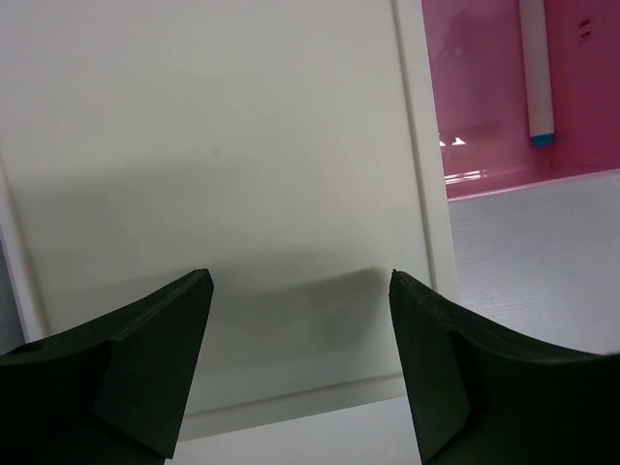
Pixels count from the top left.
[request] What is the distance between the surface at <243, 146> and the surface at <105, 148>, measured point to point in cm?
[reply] 5.3 cm.
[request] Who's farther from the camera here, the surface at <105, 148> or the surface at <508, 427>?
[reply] The surface at <105, 148>.
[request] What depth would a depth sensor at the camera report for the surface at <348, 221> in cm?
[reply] 15.5 cm.
